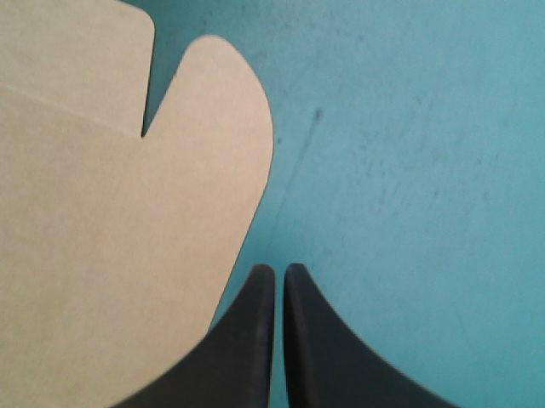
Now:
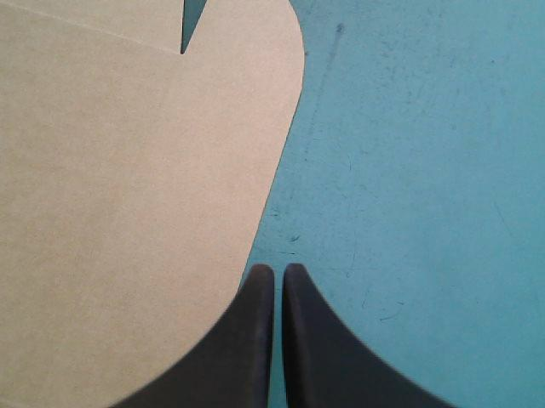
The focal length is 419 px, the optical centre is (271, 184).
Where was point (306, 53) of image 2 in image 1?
[278, 141]
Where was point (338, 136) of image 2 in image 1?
[303, 237]
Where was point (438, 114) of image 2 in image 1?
[411, 217]
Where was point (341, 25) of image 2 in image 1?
[320, 111]
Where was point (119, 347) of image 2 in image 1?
out of view
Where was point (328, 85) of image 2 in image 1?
[297, 178]
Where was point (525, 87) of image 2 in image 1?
[511, 191]
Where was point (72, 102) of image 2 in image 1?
[24, 186]
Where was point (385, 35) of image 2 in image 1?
[365, 123]
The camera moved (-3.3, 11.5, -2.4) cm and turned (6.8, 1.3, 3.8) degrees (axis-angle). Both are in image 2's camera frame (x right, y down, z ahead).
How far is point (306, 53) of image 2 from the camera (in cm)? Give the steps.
Match in image 1: (278, 141)
Lens distortion: small
Without the rotation = (278, 141) rotated by (-6.8, -1.3, -3.8) degrees = (267, 191)
Parallax in y = 191 - 53 = 138 px
Pixels from centre = 191 - 184 = 7 px
Depth = (focal length * move down - pixels from centre * move ahead) / parallax = (419 * 11.5 - 7 * (-2.4)) / 138 = (4818.5 - (-16.8)) / 138 = 4835.3 / 138 = 35.0 cm
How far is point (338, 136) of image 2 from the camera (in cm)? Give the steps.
Match in image 1: (303, 237)
Lens distortion: small
Without the rotation = (303, 237) rotated by (-6.8, -1.3, -3.8) degrees = (299, 286)
Parallax in y = 286 - 136 = 150 px
Pixels from centre = 286 - 184 = 102 px
Depth = (focal length * move down - pixels from centre * move ahead) / parallax = (419 * 11.5 - 102 * (-2.4)) / 150 = (4818.5 - (-244.8)) / 150 = 5063.3 / 150 = 33.8 cm
